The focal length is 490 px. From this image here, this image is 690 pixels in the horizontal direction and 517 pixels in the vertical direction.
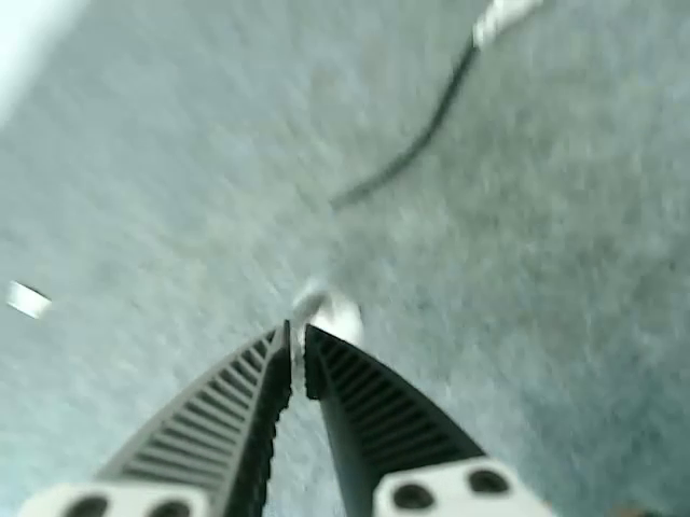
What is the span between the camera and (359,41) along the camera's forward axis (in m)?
0.314

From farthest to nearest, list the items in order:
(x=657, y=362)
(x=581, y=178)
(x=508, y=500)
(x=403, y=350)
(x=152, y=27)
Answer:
(x=152, y=27)
(x=403, y=350)
(x=581, y=178)
(x=657, y=362)
(x=508, y=500)

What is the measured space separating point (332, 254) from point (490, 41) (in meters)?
0.156

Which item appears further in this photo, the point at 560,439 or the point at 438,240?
the point at 438,240

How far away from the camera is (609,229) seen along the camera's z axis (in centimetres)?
25.3

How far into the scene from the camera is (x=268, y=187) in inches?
13.04

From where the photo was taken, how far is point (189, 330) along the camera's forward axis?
13.61 inches

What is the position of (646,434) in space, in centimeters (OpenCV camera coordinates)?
(14.7, 8.6, 23.8)

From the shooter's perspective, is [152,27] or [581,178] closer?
[581,178]

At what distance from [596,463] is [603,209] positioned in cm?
12.9

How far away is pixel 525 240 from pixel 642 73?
4.07 inches

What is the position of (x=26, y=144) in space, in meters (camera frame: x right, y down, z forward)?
(-0.278, -0.100, 0.428)

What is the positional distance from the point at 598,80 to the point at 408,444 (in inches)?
9.81

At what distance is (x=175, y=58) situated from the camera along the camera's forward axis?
0.370 metres

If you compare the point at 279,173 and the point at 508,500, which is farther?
the point at 279,173

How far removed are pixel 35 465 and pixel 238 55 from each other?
1.171 feet

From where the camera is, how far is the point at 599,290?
9.92 inches

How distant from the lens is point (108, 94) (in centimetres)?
39.4

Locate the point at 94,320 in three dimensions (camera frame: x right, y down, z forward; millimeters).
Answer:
(-194, 48, 380)

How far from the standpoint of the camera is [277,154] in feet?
1.084

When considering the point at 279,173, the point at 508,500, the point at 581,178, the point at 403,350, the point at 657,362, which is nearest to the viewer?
the point at 508,500

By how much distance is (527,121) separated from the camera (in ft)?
0.893

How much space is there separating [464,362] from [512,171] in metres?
0.110
